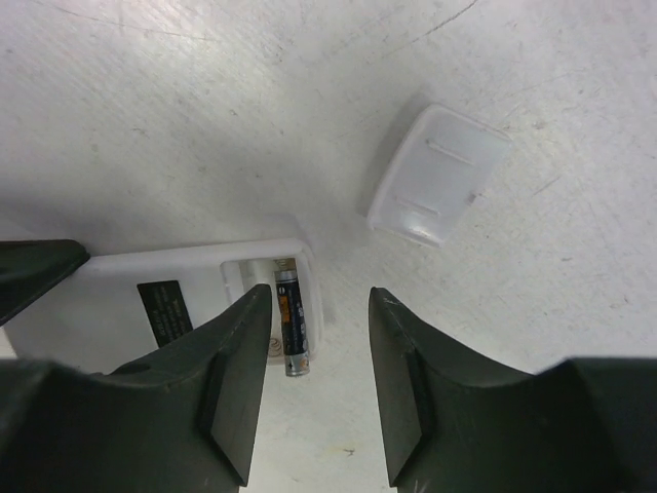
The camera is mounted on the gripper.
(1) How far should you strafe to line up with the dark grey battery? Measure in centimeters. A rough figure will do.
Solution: 1 to the left
